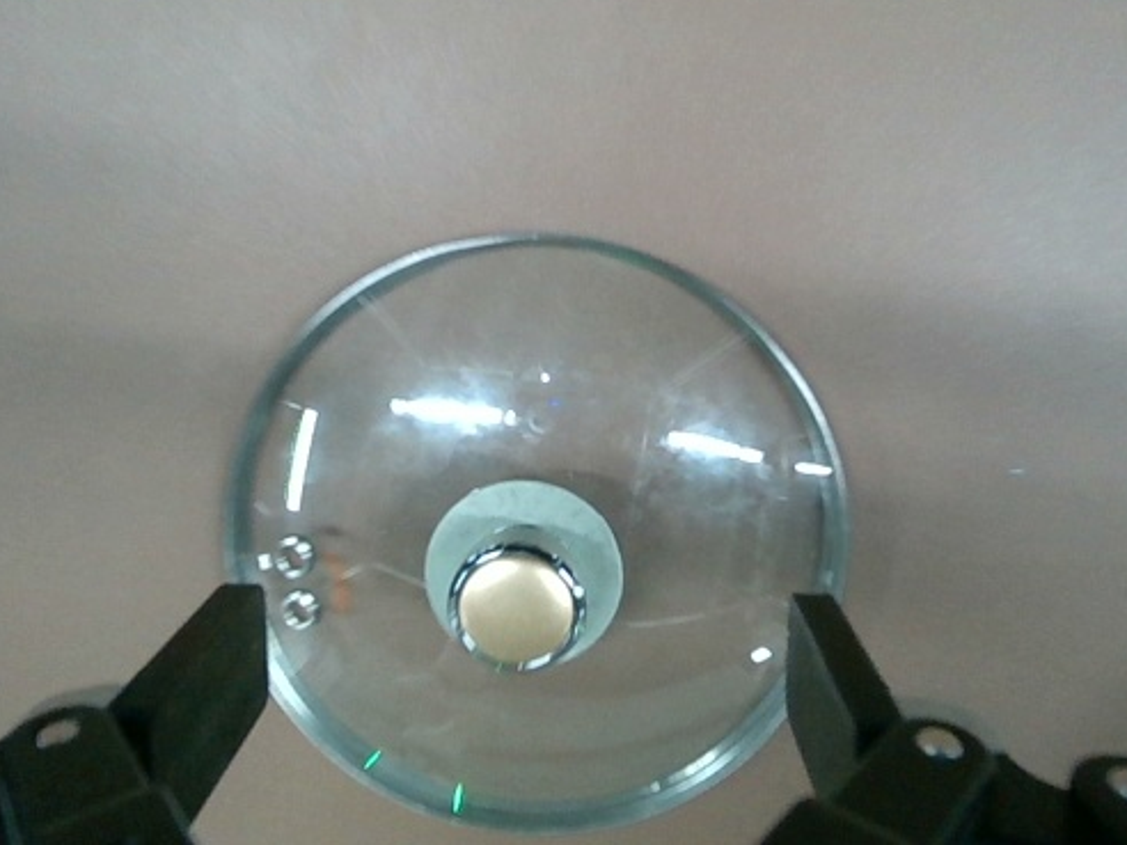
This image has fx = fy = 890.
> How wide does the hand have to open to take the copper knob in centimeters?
4.2 cm.
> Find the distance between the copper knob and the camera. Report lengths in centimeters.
29.2 cm.
